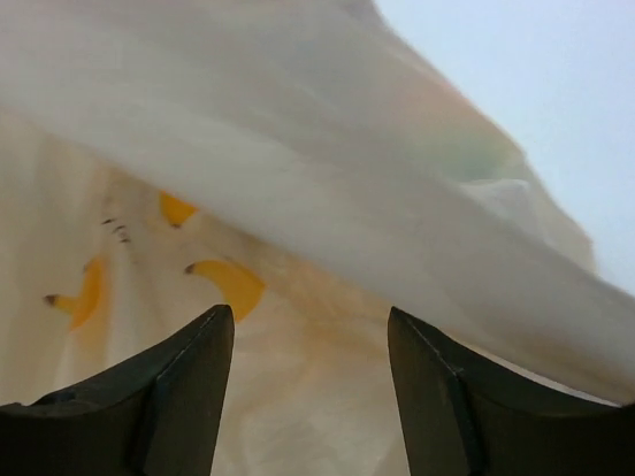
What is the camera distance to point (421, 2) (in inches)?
11.84

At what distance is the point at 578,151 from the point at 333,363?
6.73 inches

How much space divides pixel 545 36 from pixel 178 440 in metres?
0.296

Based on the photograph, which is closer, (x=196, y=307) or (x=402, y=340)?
(x=402, y=340)

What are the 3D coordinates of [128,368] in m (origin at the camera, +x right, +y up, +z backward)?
(-0.038, -0.026, -0.089)

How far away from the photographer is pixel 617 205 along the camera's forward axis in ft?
0.748

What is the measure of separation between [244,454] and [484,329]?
0.124m

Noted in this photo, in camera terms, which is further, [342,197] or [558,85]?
[558,85]

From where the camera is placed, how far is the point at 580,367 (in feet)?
0.624

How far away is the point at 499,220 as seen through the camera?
8.05 inches

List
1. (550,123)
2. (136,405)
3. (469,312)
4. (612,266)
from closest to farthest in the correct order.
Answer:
(136,405) < (469,312) < (612,266) < (550,123)

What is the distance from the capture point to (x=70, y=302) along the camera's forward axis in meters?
0.224

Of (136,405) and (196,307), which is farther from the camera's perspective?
(196,307)

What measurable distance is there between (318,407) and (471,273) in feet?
0.308

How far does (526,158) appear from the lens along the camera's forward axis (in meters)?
0.243

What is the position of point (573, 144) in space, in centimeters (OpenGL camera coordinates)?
(13.7, 5.0, -24.5)

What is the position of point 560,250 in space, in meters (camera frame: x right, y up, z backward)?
(0.113, -0.006, -0.212)

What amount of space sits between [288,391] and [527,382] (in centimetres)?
15.4

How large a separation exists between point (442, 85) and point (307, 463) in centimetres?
20.7

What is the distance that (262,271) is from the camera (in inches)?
9.00

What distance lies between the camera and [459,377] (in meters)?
0.083

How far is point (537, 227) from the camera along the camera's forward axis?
0.703ft

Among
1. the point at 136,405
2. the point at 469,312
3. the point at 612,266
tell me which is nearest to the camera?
the point at 136,405
